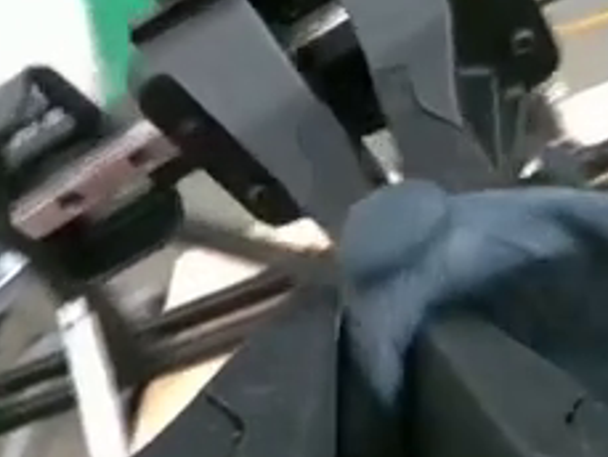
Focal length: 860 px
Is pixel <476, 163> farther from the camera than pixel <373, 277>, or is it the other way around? pixel <476, 163>
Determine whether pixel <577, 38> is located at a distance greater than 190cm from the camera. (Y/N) Y
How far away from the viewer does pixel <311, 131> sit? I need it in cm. 16.4
